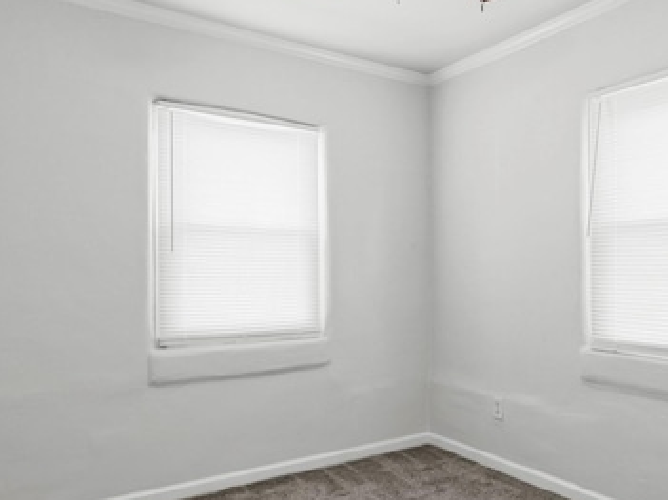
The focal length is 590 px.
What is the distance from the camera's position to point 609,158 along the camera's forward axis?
2.93 meters

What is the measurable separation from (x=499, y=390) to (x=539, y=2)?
7.31 ft

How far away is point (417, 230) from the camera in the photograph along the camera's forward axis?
13.6 ft

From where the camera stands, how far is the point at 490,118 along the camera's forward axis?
3.68 m

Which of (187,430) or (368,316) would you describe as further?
(368,316)

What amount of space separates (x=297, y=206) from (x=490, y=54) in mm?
1540

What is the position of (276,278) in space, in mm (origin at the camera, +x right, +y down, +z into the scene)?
(-333, 176, 3685)

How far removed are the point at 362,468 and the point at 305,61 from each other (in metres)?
2.57

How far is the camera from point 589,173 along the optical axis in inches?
119

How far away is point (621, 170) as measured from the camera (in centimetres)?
287

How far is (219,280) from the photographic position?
11.5 ft

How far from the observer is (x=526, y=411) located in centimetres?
334

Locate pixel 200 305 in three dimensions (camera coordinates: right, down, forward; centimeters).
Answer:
(-73, 31, 345)

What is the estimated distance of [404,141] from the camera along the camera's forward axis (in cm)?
413

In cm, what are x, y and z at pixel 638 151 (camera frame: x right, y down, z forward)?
(151, -49, 279)

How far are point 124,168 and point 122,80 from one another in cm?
46

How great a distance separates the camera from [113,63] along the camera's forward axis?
3.23 metres

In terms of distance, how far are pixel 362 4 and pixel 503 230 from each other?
152cm

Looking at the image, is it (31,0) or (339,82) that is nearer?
(31,0)

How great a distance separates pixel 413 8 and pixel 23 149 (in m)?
2.06

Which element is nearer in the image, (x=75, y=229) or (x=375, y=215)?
(x=75, y=229)
